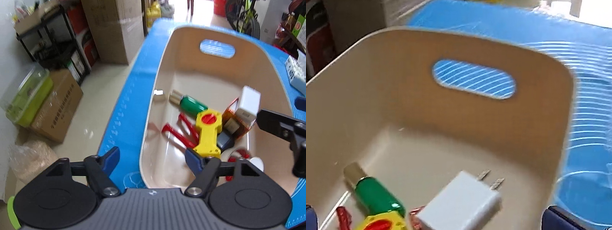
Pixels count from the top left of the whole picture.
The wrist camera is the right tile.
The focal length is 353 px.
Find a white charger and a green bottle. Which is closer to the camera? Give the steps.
White charger: pixel (465, 212), depth ≈ 21.5 cm
Green bottle: pixel (378, 195), depth ≈ 29.7 cm
Comparison: 21.5 < 29.7
Closer to the camera: white charger
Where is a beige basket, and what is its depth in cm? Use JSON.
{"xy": [361, 61], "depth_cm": 31.6}
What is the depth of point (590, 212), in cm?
29.4
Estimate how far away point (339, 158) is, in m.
0.323
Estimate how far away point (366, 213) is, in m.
0.312
